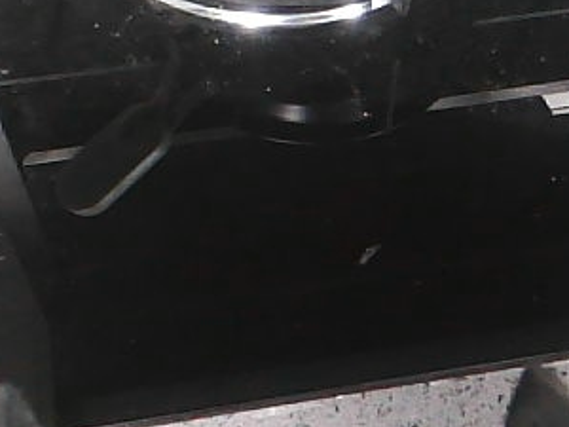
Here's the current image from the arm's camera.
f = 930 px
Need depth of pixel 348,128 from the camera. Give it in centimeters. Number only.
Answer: 34.5
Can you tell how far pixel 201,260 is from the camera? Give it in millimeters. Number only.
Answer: 312
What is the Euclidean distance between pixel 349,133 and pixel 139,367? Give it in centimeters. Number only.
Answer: 11.7
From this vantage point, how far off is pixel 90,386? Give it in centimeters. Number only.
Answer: 28.7
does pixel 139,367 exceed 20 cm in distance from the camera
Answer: yep
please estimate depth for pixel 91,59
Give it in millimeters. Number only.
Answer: 363
